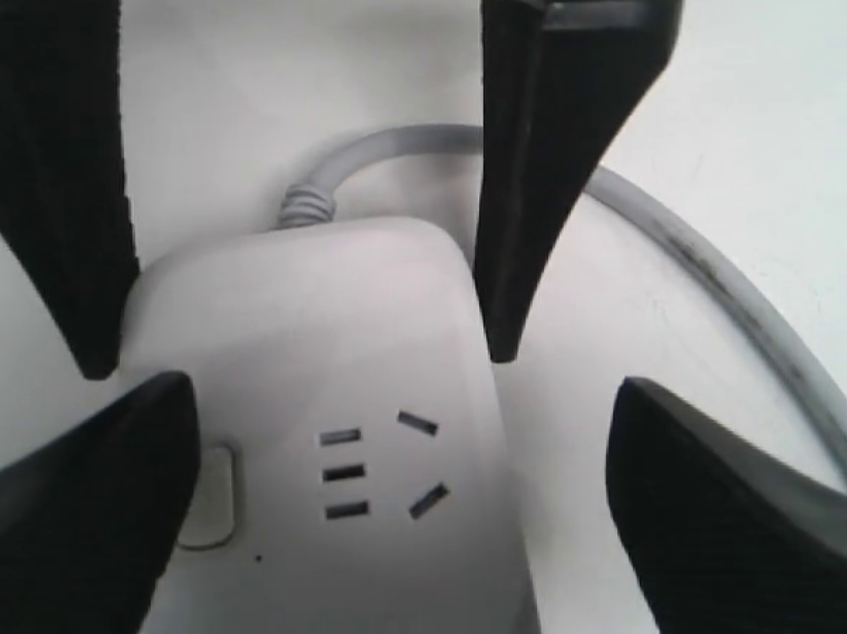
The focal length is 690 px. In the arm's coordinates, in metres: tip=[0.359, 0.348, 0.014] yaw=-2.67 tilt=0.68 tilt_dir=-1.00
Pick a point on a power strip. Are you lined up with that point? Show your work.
Power strip: pixel (354, 513)
Spot straight below the gripper: (403, 461)
Error right in the picture ≈ -0.009 m
Error up in the picture ≈ -0.009 m
Picture right, in the arm's axes = (cos(yaw), sin(yaw)) = (cos(-2.67), sin(-2.67)) = (-0.891, -0.454)
Picture up, in the arm's axes = (-sin(yaw), cos(yaw)) = (0.454, -0.891)
Move = error right × picture right + error up × picture up = -0.009 × (-0.891, -0.454) + (-0.009) × (0.454, -0.891) = (0.004, 0.012) m
Target = tip + move = (0.359, 0.348) + (0.004, 0.012) = (0.363, 0.360) m
Distance to move = √(0.004² + 0.012²) = 0.013 m
Lined up (within 0.02 m)? 0.013 < 0.02, so yes
